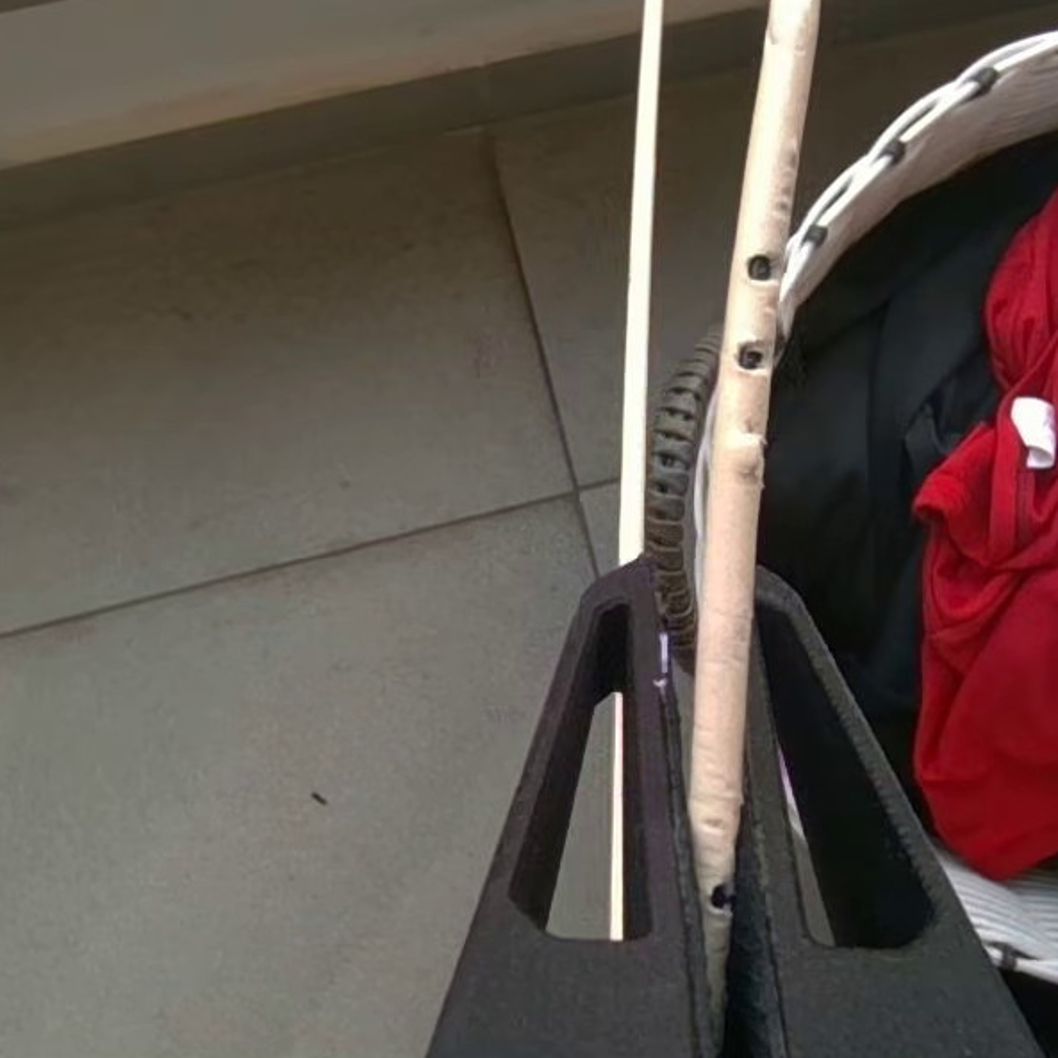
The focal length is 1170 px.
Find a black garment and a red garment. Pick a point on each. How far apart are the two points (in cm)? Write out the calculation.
Black garment: at (885, 386), depth ≈ 43.6 cm
Red garment: at (1012, 641), depth ≈ 41.9 cm
Difference in the image plane ≈ 10.4 cm
Depth difference = 43.6 - 41.9 = 1.7 cm
Total distance = sqrt(difference in the image plane^2 + depth difference^2) = sqrt(10.4^2 + 1.7^2) = 10.5 cm
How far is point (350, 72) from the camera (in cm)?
62.5
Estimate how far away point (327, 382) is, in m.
0.716
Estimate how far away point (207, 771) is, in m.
0.715
